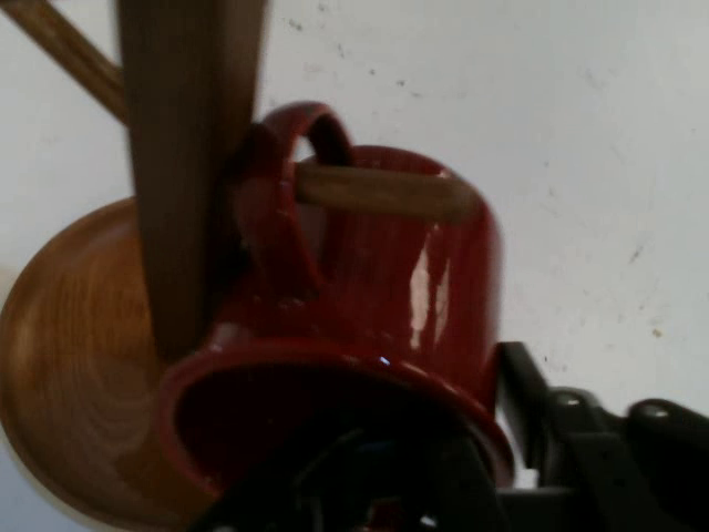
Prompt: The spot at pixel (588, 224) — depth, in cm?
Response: 37.6 centimeters.

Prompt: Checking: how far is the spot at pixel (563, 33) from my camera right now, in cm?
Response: 46.4 centimeters.

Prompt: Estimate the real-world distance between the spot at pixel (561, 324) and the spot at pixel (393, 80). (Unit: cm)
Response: 17.7 centimeters.

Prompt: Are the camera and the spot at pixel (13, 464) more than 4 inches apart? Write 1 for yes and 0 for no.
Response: 1

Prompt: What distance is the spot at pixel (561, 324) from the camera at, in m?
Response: 0.337 meters.

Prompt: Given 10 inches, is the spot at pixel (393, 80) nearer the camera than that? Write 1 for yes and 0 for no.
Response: 0

